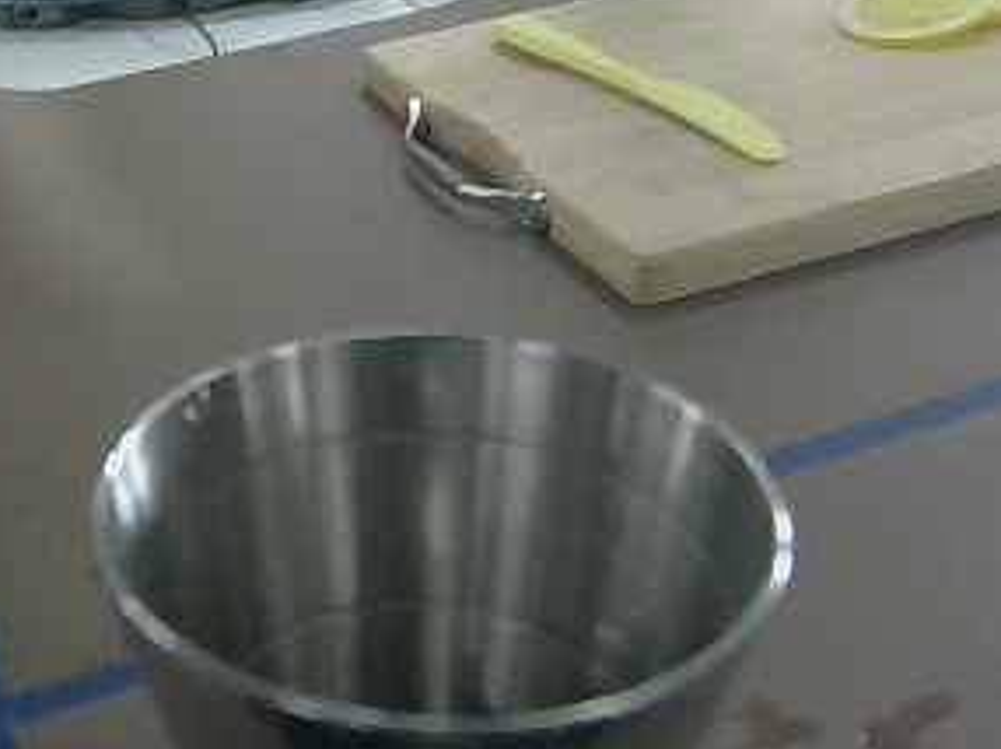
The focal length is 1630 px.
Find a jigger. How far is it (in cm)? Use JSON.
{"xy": [390, 736], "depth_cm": 15.5}
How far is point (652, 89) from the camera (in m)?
0.60
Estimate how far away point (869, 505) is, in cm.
39.1
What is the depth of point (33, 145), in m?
0.68
